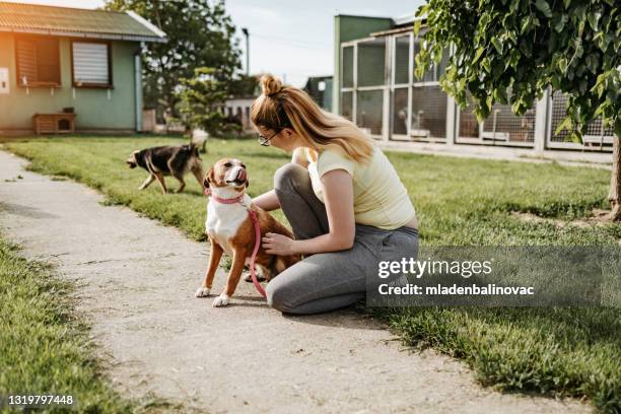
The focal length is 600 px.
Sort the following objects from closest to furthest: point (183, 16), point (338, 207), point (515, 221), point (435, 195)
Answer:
1. point (338, 207)
2. point (515, 221)
3. point (435, 195)
4. point (183, 16)

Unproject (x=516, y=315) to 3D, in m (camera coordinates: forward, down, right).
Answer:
(2.86, 0.52, 0.99)

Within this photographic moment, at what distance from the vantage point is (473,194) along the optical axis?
6.60 m

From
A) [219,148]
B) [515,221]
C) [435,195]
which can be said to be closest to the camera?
[515,221]

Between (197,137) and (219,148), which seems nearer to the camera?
(197,137)

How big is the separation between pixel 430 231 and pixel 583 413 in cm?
272

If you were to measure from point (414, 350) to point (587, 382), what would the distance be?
0.70m

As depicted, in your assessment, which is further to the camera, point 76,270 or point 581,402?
point 76,270

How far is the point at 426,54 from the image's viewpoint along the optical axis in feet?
15.4

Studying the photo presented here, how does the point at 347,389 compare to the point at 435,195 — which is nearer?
the point at 347,389

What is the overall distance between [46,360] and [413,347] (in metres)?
1.49

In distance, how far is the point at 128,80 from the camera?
19.5m

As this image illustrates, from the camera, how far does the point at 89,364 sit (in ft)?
7.59

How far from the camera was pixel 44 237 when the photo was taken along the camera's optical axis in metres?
4.59

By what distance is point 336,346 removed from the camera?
2.62m

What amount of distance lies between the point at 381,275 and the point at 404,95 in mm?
12247

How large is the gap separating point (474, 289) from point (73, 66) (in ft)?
59.1

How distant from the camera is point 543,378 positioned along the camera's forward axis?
218 centimetres

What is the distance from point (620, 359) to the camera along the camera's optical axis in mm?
2287

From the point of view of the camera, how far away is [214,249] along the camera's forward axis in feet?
10.7

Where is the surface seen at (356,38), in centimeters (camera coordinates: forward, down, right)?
(1728, -490, 134)

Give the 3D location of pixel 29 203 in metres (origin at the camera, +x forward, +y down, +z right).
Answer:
(6.07, -0.04, -2.86)

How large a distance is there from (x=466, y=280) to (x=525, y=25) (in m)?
1.68
